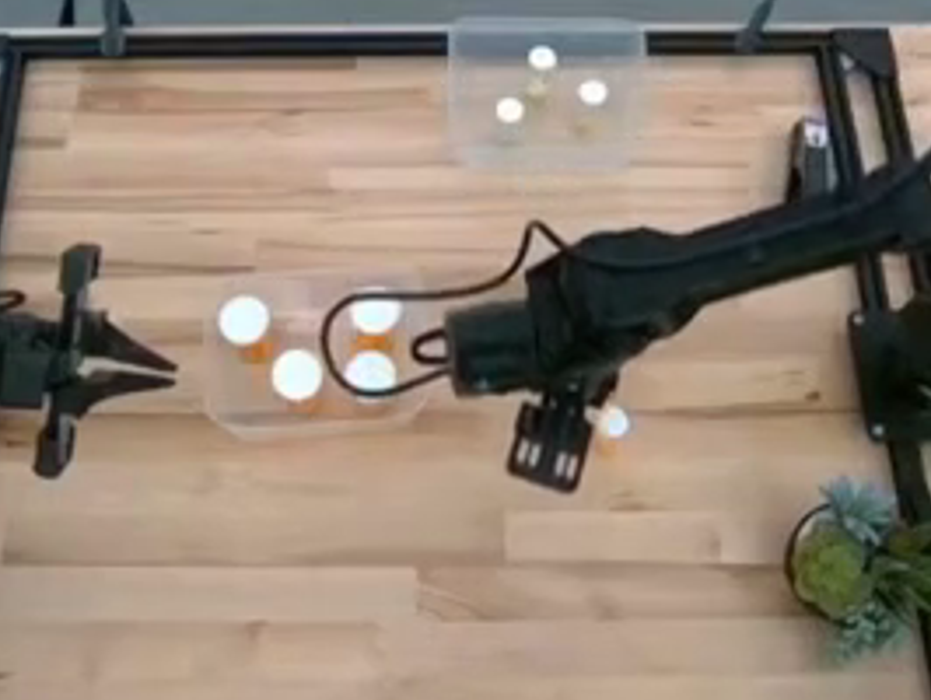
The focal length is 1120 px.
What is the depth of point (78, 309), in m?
0.884
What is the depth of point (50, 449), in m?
0.863
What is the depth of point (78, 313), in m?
0.879
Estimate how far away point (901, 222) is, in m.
0.652
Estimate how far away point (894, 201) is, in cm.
65.8
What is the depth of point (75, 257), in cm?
85.4
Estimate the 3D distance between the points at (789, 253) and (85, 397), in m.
0.533
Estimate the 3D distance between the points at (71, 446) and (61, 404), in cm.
6.5
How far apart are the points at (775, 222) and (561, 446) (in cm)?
25.6
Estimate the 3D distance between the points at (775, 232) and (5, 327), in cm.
54.0
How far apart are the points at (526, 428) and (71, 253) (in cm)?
37.2
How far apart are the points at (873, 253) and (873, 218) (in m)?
0.026
